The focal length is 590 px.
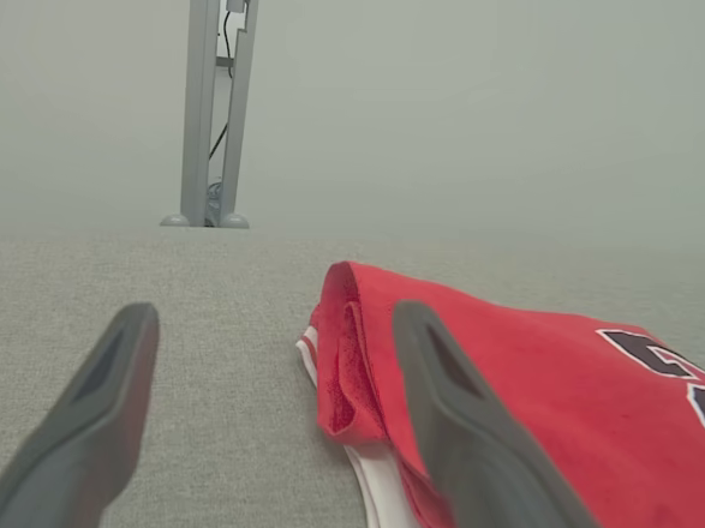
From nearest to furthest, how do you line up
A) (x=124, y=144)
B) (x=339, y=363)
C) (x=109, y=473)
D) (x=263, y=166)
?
(x=109, y=473), (x=339, y=363), (x=124, y=144), (x=263, y=166)

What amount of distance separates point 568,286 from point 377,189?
0.387m

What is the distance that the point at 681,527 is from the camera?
0.222 m

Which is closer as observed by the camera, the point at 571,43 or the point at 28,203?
the point at 28,203

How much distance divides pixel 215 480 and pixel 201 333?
98mm

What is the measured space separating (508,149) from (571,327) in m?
0.549

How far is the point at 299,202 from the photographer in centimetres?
78.1

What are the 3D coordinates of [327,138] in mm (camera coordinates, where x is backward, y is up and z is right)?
(-745, 157, -33)

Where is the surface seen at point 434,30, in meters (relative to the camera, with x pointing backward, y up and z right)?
(-0.712, 0.274, 0.093)

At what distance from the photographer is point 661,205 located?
92.1 cm

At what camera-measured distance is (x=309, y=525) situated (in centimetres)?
21.6

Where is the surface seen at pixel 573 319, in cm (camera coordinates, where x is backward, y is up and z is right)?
(-32.3, -2.9, 11.4)

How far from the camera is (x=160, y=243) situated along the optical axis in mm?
401

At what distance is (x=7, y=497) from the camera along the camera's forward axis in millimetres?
62

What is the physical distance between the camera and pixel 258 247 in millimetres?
420

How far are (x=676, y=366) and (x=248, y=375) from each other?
206mm

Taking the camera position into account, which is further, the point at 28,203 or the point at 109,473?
the point at 28,203

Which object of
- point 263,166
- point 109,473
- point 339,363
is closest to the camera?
point 109,473

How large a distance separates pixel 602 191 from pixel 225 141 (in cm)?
53.7

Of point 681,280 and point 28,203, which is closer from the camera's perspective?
point 681,280

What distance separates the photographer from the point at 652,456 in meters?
0.244

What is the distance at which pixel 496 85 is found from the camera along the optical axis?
765 millimetres

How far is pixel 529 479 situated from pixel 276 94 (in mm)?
680
